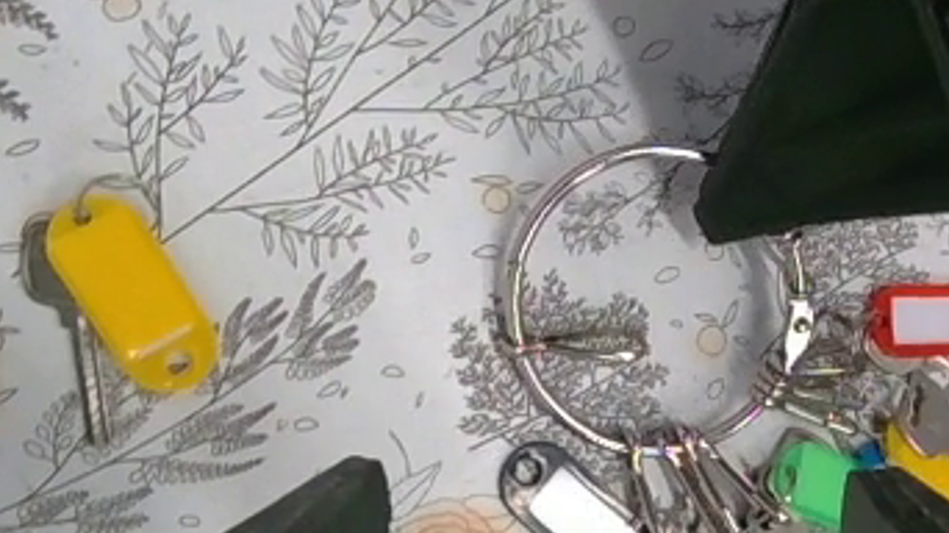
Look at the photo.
- With image x growing to the right, if the target is the yellow key at column 104, row 248 and the gripper is at the red key at column 917, row 317, is the error (target x minus gripper x) positive or negative?
- Negative.
- If the next step is backing off from the yellow key at column 104, row 248, which way, left or right in the camera image, should the gripper head?
- Right.
- If this image were spun half a turn, would the gripper appear right of the red key at column 917, row 317?
- Yes.
